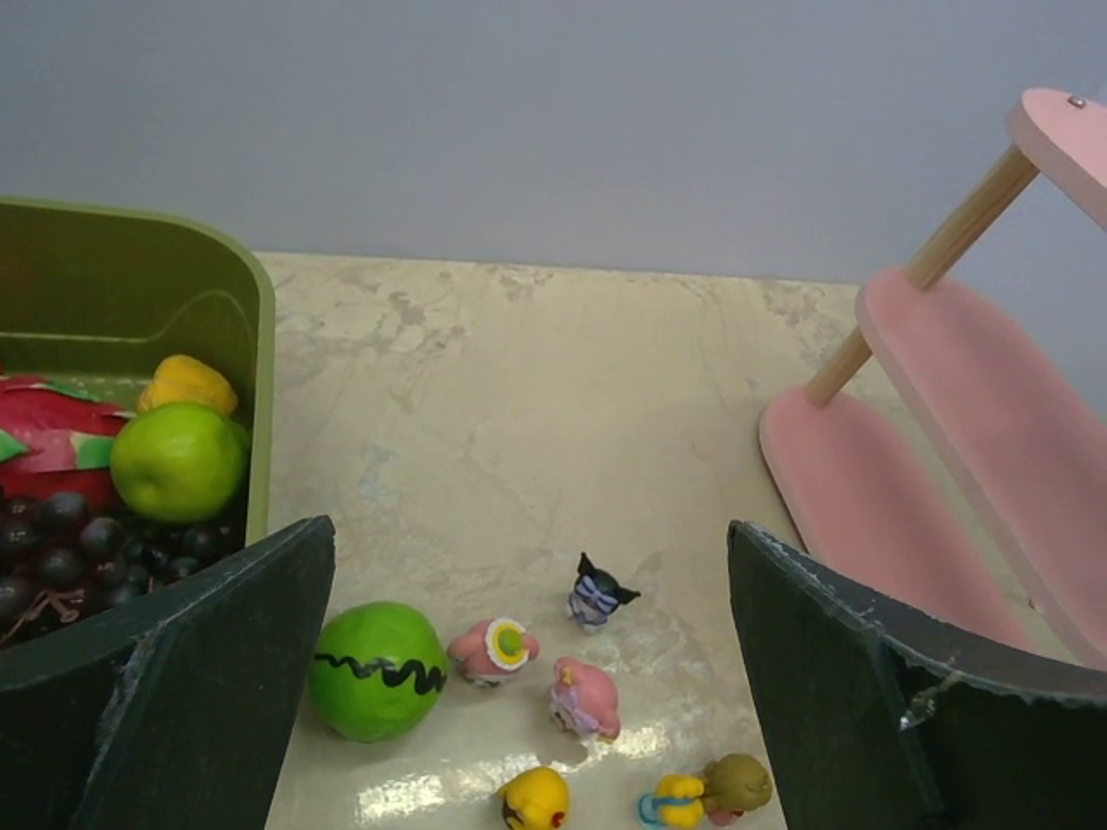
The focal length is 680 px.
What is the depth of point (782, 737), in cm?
11.1
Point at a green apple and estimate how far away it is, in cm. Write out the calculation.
Pixel: (179, 457)
Opposite edges: (179, 403), (179, 523)
Apparent size = 523 - 403 = 120 px
Physical size ≈ 6.9 cm
Depth = focal length * physical size / apparent size = 680 * 6.9 / 120 = 39.1 cm
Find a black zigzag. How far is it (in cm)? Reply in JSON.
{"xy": [428, 678], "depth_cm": 39.2}
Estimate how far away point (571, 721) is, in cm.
43.2
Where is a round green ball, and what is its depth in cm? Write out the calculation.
Pixel: (377, 675)
Opposite edges: (314, 702), (437, 640)
Apparent size = sqrt((437 - 314)^2 + (702 - 640)^2) = 138 px
Physical size ≈ 7.6 cm
Depth = focal length * physical size / apparent size = 680 * 7.6 / 138 = 37.4 cm
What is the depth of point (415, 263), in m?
0.711
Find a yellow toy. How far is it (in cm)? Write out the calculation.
Pixel: (537, 796)
Opposite edges: (500, 798), (569, 798)
Apparent size = 569 - 500 = 69 px
Physical size ≈ 4.1 cm
Depth = focal length * physical size / apparent size = 680 * 4.1 / 69 = 40.4 cm
